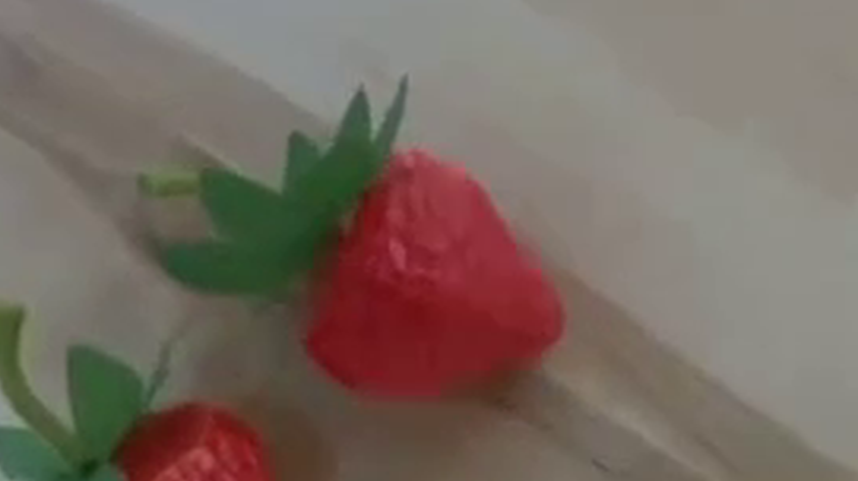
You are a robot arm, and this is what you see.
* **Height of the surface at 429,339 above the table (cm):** 2.3
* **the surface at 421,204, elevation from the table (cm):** 2.6
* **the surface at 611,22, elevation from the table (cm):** 0.0
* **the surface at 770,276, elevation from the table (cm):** 0.0
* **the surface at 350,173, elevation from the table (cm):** 2.5
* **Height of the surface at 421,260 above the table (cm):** 2.7
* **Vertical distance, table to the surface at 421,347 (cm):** 2.2
